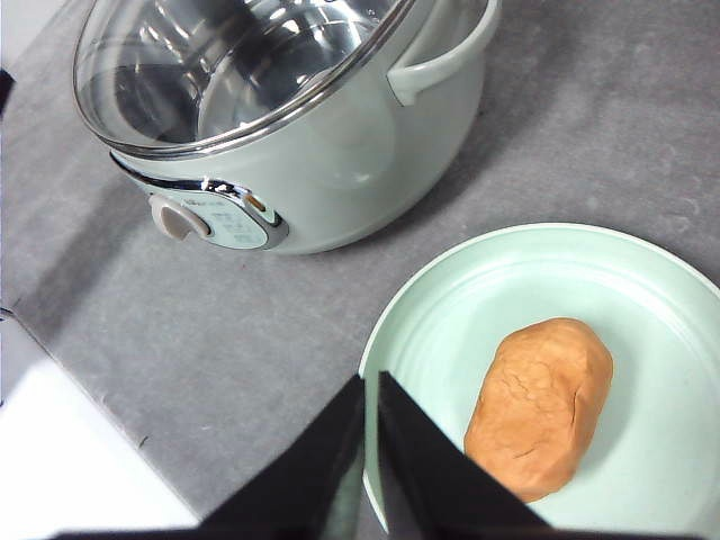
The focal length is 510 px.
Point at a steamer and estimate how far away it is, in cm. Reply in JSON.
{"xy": [282, 125], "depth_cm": 24.2}
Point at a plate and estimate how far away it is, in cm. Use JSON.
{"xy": [473, 305], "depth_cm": 30.6}
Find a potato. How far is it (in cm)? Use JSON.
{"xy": [540, 406], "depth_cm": 22.2}
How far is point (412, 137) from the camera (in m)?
0.28
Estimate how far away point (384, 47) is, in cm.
24.0
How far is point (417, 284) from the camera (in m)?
0.30
